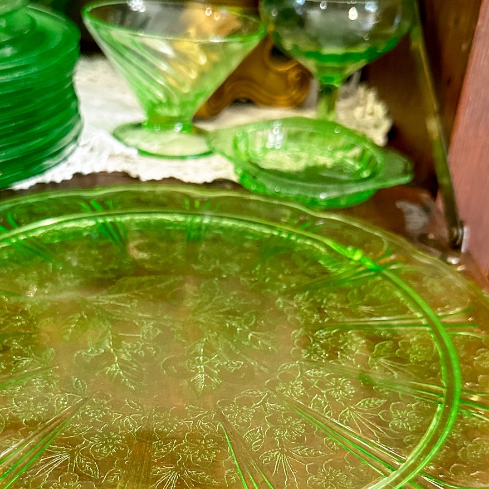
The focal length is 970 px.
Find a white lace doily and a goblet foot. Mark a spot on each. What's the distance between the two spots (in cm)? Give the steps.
White lace doily: at (125, 107), depth ~ 53.5 cm
Goblet foot: at (164, 140), depth ~ 48.9 cm
Gap across the image ~ 3.7 cm
Depth gap = 53.5 - 48.9 = 4.6 cm
Distance = sqrt(gap across the image**2 + depth gap**2) = sqrt(3.7**2 + 4.6**2) = 5.9 cm
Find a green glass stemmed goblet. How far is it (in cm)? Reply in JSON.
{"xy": [170, 63], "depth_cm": 47.3}
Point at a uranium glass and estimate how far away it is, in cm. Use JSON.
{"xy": [167, 412], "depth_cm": 33.4}
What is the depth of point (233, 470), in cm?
31.1
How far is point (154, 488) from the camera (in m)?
0.30
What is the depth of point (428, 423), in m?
0.33
